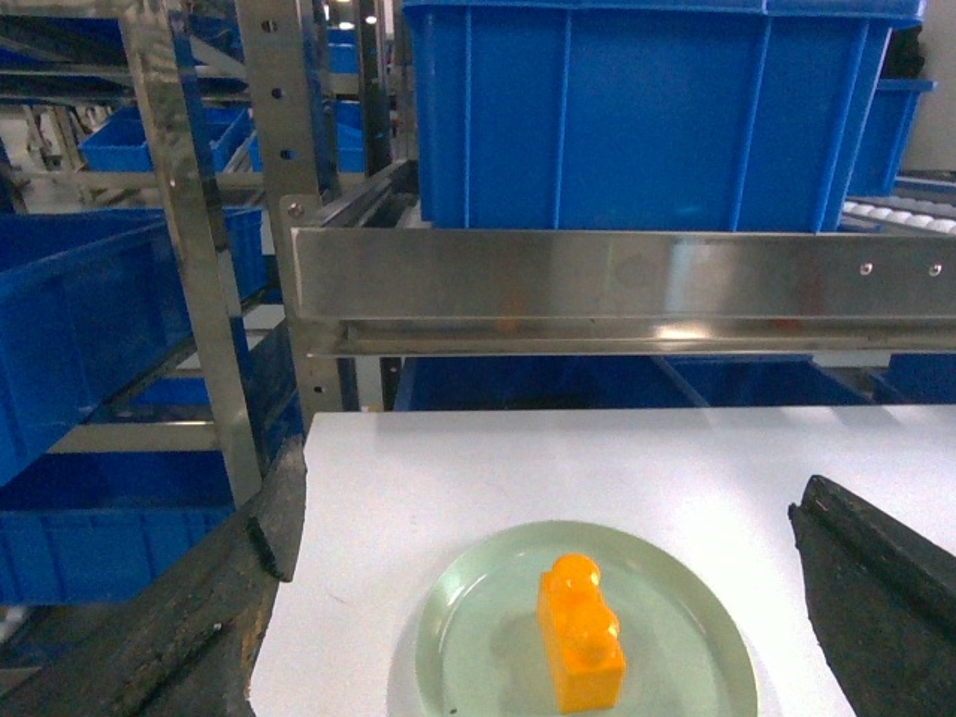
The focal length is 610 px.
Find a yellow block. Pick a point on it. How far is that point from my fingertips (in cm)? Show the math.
Where the fingertips would meet: at (544, 509), depth ≈ 10.0 cm
Yellow block: at (581, 635), depth ≈ 29.9 cm
Forward = object depth - fingertip depth = 29.9 - 10.0 = 19.9 cm
Right of the fingertips ≈ 3.6 cm
Down from the fingertips ≈ 10.8 cm
Distance = √(forward² + right² + down²) = √(19.9² + 3.6² + 10.8²) = 22.9 cm
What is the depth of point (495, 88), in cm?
41.2
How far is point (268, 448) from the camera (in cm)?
70.5
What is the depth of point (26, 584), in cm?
92.9
